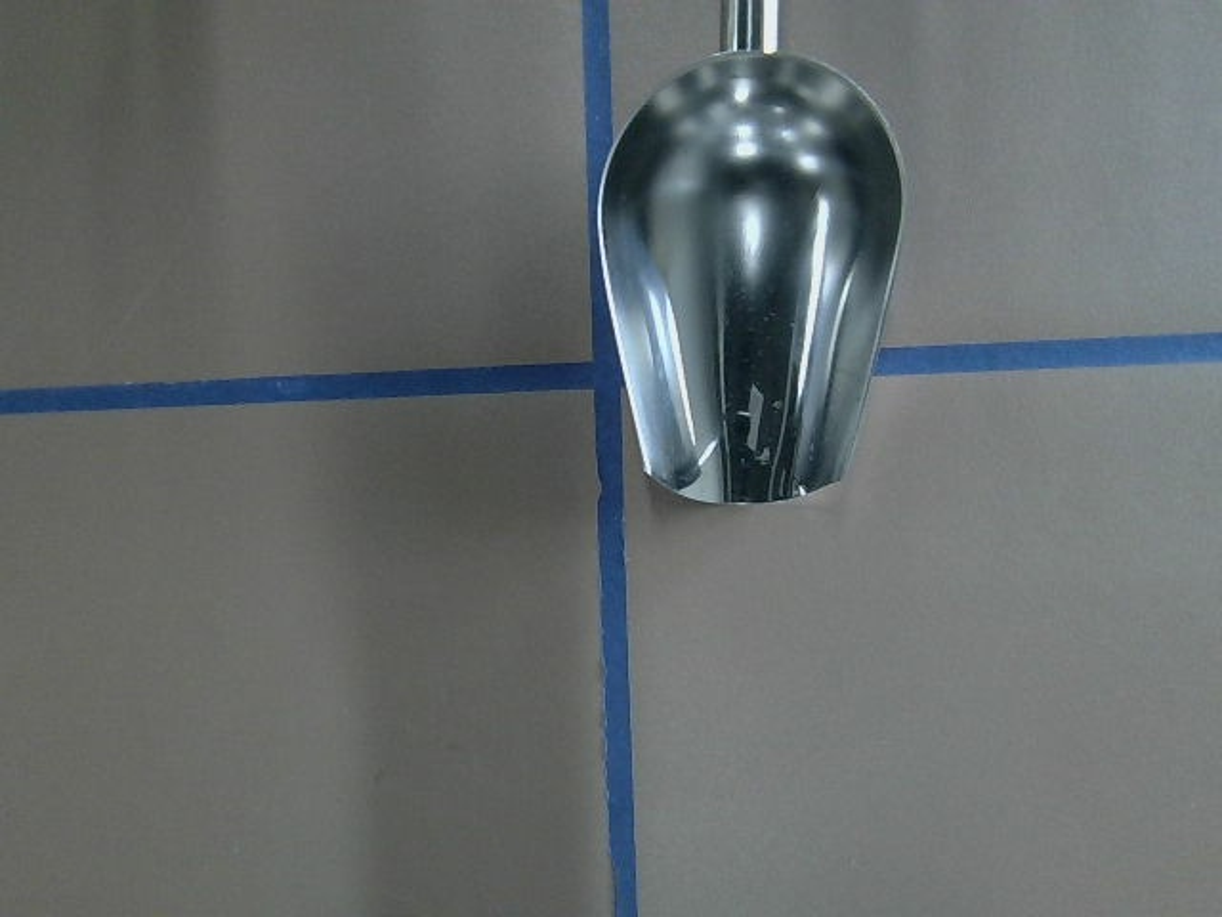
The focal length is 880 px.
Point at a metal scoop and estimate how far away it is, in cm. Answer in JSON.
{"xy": [749, 201], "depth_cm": 28.8}
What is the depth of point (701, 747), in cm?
32.8
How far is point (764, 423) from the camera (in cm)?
30.2
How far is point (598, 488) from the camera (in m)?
0.33
